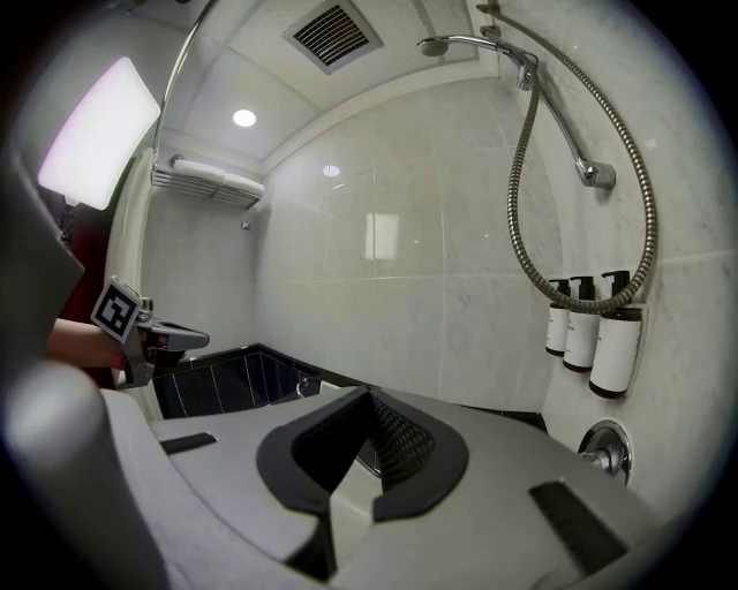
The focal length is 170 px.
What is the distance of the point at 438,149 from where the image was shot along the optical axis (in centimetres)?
44.9

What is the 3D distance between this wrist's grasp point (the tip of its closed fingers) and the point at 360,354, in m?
0.562

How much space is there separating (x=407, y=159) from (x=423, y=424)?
2.322 ft

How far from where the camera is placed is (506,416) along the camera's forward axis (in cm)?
39.1

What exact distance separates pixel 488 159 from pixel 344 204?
534 millimetres

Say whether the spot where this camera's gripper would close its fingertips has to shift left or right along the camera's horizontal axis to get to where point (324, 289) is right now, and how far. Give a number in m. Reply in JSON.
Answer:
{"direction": "left", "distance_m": 0.188}

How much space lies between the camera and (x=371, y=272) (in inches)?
23.65

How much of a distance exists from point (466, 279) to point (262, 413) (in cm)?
51.3

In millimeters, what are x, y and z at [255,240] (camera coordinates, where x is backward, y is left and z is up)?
(-1026, 786, 405)

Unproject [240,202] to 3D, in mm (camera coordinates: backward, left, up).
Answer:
(-843, 805, 602)

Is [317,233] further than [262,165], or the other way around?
[262,165]

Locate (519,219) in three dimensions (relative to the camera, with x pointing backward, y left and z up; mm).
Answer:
(-363, -404, 218)

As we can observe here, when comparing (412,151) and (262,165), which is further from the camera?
(262,165)

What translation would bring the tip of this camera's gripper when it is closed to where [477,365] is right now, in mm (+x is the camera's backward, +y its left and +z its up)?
(-336, -319, -140)

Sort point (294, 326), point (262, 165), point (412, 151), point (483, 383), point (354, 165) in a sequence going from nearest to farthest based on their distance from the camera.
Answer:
point (483, 383), point (412, 151), point (354, 165), point (294, 326), point (262, 165)

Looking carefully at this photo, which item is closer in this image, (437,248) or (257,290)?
(437,248)

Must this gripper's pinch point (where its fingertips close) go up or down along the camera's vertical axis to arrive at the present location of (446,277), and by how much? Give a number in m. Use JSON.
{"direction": "up", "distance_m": 0.118}

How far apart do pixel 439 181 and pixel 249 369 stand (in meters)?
1.457

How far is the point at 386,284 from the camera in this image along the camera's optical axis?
0.575 m

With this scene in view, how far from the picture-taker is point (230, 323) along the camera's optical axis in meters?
0.921

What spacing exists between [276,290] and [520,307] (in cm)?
107.8

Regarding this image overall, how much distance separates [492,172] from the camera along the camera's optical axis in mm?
380

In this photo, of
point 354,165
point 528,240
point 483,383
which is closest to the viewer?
point 528,240

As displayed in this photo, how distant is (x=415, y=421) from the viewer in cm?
6.7

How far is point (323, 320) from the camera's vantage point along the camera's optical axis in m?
0.733

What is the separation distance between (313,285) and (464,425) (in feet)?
2.505

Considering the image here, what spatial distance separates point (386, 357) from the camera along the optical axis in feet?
1.936
